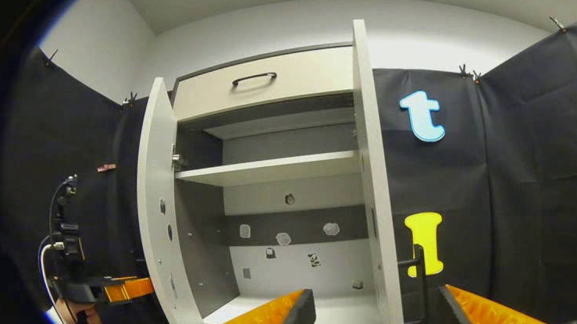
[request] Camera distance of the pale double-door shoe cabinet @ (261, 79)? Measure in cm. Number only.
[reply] 49.4
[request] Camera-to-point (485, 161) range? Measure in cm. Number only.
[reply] 70.3
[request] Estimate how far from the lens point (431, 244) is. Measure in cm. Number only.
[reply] 70.8
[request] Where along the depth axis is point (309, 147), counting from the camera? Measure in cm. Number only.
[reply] 66.5
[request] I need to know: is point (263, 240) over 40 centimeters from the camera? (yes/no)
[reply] yes
